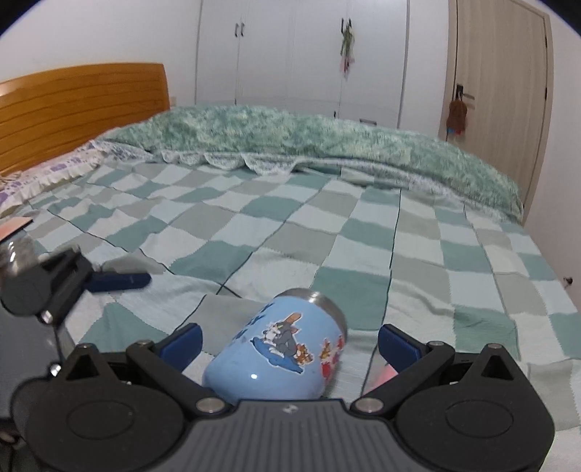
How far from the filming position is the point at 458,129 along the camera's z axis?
1469mm

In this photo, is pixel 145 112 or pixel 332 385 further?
pixel 145 112

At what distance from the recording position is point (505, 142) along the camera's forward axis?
54.10 inches

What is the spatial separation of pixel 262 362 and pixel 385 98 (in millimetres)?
2007

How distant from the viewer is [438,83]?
54.20 inches

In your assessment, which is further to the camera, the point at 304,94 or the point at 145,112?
the point at 304,94

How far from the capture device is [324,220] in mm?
520

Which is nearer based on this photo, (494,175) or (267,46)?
(494,175)

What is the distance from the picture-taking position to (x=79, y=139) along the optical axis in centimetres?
106.5

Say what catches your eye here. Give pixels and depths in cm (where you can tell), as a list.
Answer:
- white wardrobe (301, 54): 159.1 cm
- checkered bedspread (327, 232): 47.9 cm
- door (498, 91)
- wooden headboard (73, 105)
- blue cartoon cup (279, 354): 17.1 cm
- pink cup (382, 376)

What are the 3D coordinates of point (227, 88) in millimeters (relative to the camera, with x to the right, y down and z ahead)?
(-552, -1491, 1918)

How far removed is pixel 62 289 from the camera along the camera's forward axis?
137 mm

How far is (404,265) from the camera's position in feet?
1.331

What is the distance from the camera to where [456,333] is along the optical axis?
281 mm

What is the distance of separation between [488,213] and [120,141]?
147.0cm

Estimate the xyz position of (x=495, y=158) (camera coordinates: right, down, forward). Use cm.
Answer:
(151.6, -78.0, 147.2)

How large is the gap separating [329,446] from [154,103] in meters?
2.173

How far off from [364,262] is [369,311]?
111mm
